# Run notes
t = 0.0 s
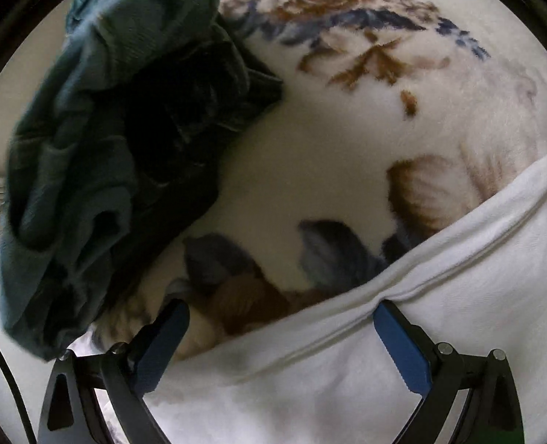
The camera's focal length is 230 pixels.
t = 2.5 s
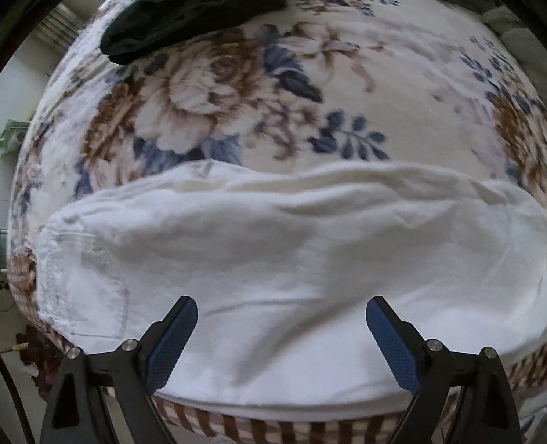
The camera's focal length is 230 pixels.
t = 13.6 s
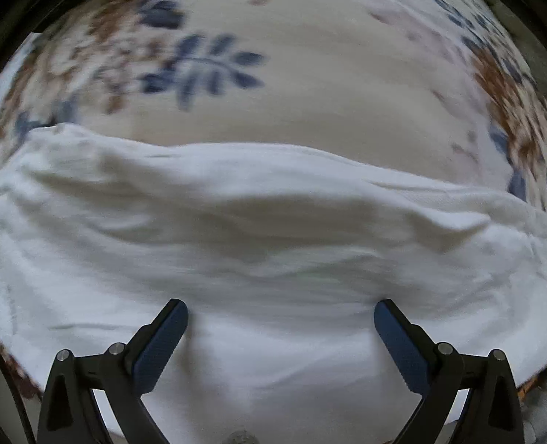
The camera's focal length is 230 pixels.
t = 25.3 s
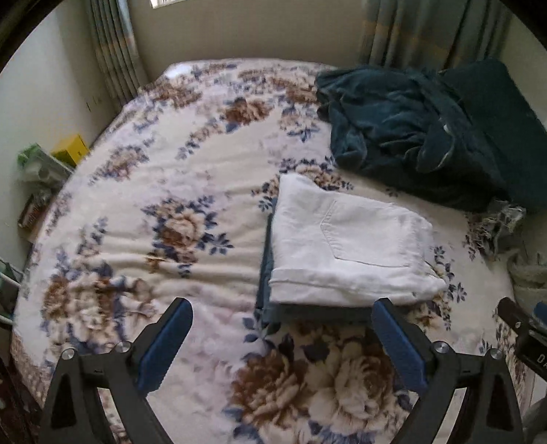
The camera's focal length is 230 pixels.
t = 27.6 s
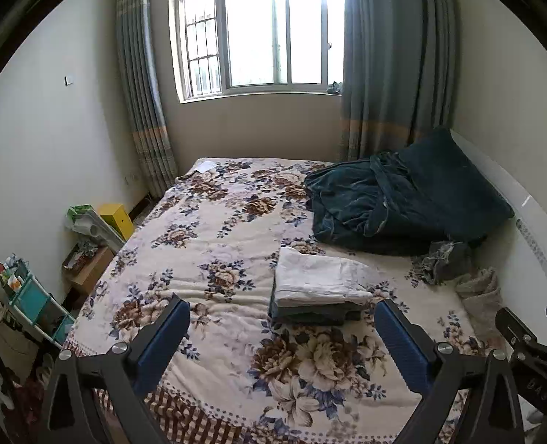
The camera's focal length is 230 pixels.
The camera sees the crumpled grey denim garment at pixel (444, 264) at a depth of seventy-one centimetres.
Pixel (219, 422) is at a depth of forty-one centimetres.
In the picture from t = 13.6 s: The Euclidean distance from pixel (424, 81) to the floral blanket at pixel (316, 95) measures eight centimetres.
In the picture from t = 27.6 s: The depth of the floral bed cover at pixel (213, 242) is ninety-seven centimetres.
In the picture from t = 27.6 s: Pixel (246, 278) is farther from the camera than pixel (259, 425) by forty-one centimetres.
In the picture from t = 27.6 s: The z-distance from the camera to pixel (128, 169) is two hundred ten centimetres.
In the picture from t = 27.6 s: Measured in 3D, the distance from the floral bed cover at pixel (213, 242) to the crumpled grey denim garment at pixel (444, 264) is one hundred centimetres.
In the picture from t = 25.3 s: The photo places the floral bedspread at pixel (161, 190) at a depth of fifty-one centimetres.
